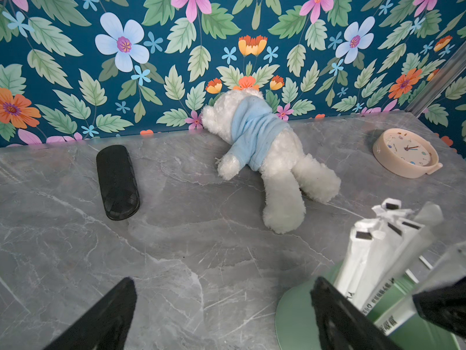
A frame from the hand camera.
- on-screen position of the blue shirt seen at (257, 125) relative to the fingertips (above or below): above
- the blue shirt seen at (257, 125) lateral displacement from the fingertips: right by 2.2 inches
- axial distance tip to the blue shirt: 12.1 inches
